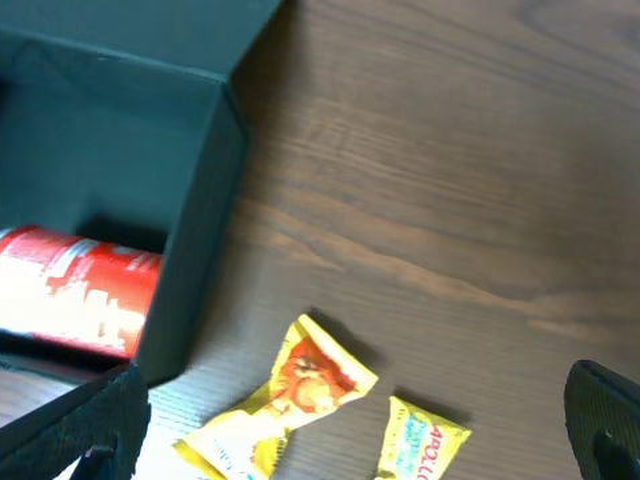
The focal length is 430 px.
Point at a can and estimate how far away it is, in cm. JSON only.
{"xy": [58, 288], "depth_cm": 23.4}
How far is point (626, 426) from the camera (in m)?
0.075
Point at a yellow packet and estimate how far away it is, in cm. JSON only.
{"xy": [423, 440], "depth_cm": 27.1}
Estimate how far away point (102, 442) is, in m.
0.080
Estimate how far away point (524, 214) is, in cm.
33.2
